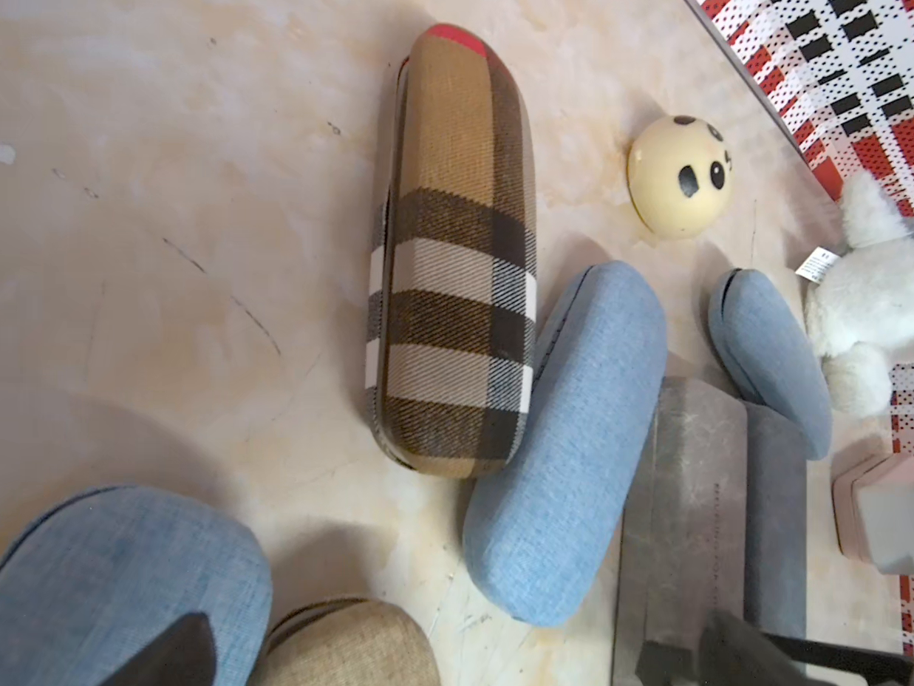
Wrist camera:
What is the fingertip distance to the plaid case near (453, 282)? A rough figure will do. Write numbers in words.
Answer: One hundred millimetres.
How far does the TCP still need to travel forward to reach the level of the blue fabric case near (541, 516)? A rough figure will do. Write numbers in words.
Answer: Seventy-seven millimetres.
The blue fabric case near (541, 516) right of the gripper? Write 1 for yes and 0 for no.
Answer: 1
